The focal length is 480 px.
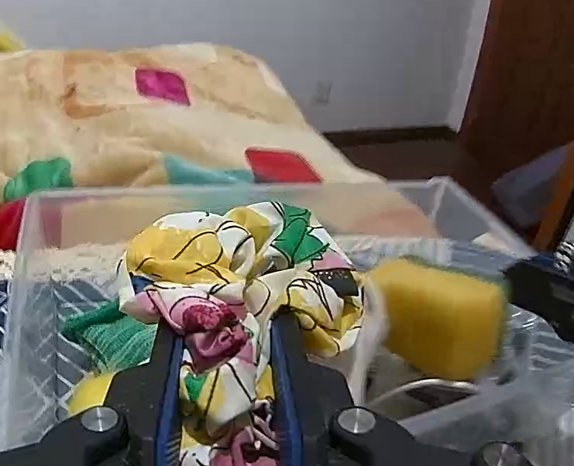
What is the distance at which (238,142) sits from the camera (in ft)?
2.08

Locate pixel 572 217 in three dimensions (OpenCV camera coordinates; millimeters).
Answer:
(875, -37, 1265)

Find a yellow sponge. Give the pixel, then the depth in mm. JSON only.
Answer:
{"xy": [439, 320], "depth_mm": 159}

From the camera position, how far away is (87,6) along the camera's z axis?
124.4 centimetres

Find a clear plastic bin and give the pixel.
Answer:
[29,297]

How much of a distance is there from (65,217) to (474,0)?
236.3 cm

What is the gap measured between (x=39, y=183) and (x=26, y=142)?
0.286 feet

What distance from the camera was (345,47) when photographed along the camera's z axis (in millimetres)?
1813

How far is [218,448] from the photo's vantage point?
10.0cm

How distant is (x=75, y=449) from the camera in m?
0.07

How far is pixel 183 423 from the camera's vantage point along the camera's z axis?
101mm

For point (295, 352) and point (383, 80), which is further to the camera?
point (383, 80)

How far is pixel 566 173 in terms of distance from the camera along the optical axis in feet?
3.99

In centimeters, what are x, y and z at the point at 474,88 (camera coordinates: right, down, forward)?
(95.0, -70.1, 217.3)

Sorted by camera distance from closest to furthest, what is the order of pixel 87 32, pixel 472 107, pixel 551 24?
pixel 87 32, pixel 551 24, pixel 472 107

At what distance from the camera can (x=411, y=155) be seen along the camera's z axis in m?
2.16

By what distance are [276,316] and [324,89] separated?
187.7 centimetres

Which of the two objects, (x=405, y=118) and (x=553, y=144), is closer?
(x=553, y=144)
